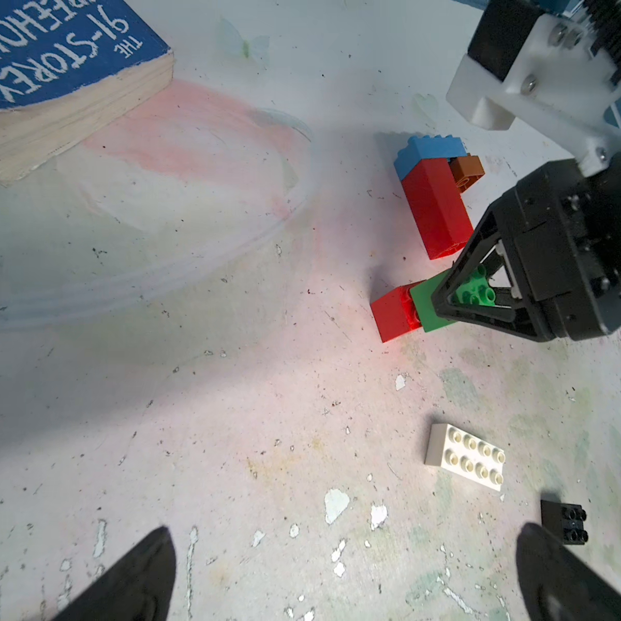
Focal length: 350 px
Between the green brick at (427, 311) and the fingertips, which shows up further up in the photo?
the green brick at (427, 311)
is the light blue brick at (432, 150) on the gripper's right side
yes
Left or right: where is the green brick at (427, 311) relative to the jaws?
right
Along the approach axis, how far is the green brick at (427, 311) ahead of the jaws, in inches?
6.2 in
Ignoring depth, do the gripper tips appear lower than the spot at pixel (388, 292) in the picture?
yes
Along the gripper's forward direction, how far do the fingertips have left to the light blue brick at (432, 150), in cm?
28.6 cm
